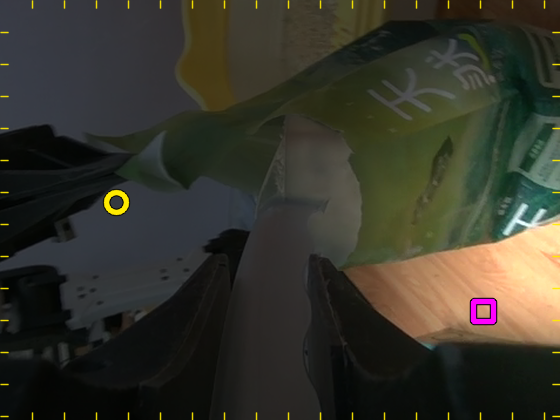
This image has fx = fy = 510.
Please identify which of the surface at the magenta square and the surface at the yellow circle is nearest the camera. the surface at the magenta square
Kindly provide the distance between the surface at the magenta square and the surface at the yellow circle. about 69.9 centimetres
